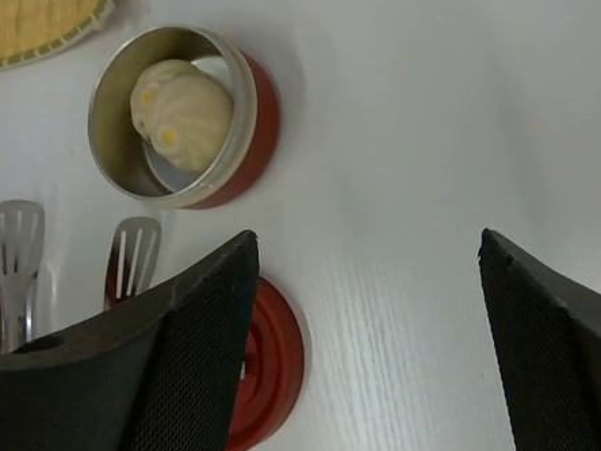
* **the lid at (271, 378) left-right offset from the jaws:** Left 6 cm.
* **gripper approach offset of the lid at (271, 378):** 3 cm.
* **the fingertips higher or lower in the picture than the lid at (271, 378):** Higher.
